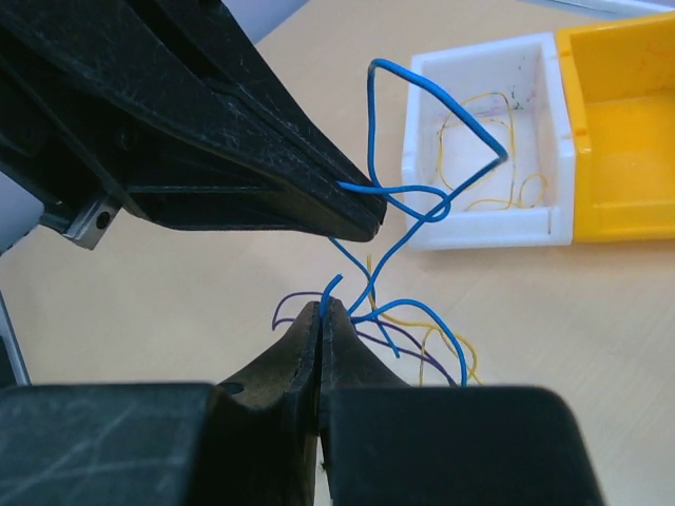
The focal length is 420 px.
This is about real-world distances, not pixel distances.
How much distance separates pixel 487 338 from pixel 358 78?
0.364 meters

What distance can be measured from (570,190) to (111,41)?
29.1 centimetres

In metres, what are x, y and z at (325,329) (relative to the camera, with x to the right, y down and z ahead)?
(-0.004, 0.020, 0.113)

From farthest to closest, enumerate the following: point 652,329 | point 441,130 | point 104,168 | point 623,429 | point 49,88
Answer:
point 441,130 > point 652,329 > point 623,429 > point 104,168 > point 49,88

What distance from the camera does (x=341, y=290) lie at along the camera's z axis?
0.375 m

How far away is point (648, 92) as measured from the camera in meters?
0.370

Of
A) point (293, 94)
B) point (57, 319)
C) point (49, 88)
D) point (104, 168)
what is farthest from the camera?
point (293, 94)

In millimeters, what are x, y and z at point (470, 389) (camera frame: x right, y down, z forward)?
(11, 11, 34)

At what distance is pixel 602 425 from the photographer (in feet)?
0.871

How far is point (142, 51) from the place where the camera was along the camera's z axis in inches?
3.74

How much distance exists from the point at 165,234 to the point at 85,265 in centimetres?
11.0

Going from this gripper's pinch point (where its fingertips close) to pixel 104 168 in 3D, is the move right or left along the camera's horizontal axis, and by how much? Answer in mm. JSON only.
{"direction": "left", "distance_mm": 63}

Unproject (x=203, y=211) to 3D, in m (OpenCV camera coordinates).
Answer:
(-0.050, -0.016, 0.152)

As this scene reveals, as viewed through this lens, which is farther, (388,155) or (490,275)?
(388,155)

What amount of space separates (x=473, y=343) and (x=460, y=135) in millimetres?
216

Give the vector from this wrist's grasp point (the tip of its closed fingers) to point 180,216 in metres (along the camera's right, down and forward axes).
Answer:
(-0.053, -0.034, 0.003)

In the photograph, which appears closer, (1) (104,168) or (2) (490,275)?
(1) (104,168)

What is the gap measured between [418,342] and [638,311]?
157 millimetres

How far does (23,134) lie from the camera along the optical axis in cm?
10.0

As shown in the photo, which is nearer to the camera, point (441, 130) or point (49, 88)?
point (49, 88)

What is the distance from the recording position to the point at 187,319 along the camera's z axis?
410 millimetres

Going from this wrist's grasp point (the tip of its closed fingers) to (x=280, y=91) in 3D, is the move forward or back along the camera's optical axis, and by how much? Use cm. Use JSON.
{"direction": "back", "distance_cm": 2.7}

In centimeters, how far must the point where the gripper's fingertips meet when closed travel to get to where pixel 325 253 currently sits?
25.3

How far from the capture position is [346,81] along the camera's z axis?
0.526 metres

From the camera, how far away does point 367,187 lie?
0.140m

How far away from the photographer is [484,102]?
0.409 metres

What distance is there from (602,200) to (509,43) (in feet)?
0.511
